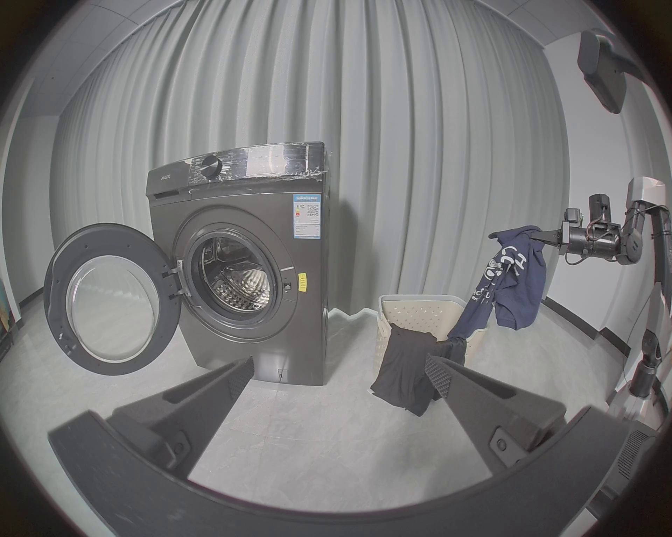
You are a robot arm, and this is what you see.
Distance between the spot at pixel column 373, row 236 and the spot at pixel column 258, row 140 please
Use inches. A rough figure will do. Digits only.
33
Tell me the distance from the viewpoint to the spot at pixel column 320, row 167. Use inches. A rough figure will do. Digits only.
15
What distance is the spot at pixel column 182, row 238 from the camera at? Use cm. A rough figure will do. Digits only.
45
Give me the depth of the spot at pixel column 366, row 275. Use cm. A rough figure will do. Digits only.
109
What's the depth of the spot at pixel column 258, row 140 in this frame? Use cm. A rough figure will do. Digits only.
80
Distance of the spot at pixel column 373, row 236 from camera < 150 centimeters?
Yes.
